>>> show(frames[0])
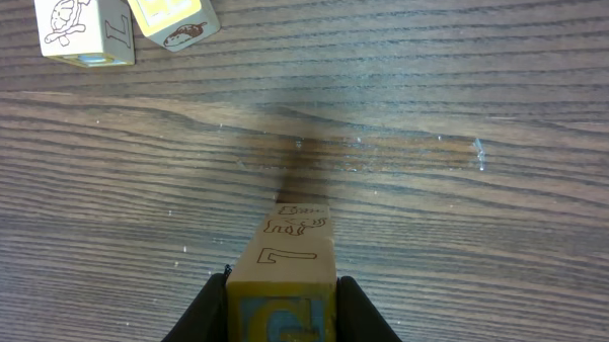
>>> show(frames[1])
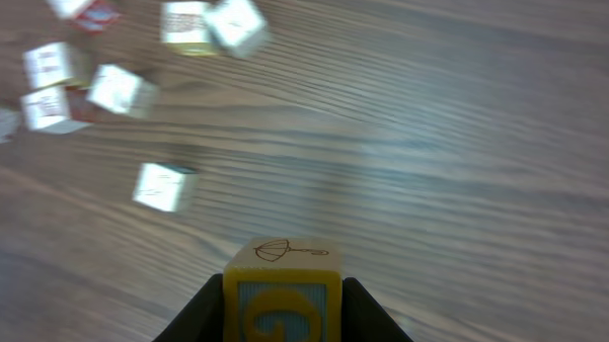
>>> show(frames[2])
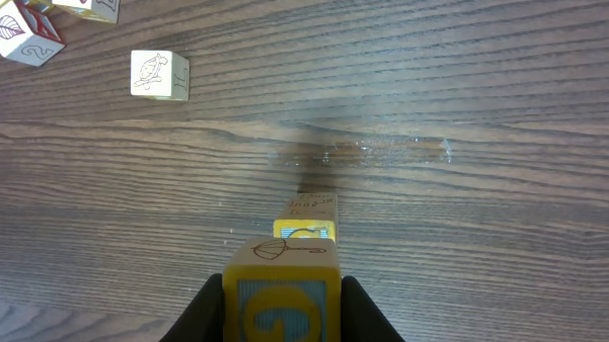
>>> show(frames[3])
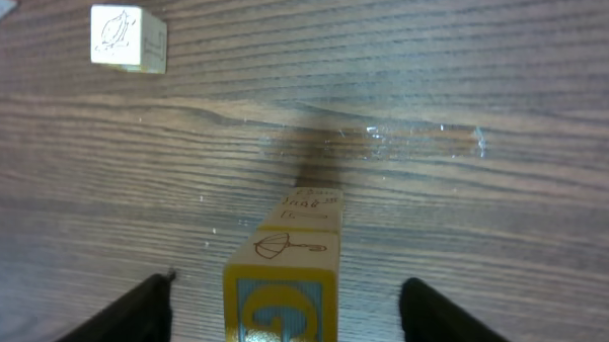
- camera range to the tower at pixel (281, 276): 0.080 m.
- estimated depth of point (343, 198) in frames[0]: 0.180 m.
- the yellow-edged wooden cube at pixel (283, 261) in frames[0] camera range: 0.092 m.
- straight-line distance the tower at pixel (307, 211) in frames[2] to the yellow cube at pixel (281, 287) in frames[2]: 0.093 m.
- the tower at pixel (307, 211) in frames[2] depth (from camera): 0.174 m.
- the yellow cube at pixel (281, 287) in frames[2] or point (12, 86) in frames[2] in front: The yellow cube at pixel (281, 287) in frames[2].
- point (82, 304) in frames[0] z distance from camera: 0.194 m.
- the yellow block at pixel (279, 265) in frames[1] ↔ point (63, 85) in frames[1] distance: 0.267 m.
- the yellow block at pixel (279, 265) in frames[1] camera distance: 0.084 m.
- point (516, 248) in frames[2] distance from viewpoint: 0.234 m.
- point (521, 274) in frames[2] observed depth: 0.235 m.
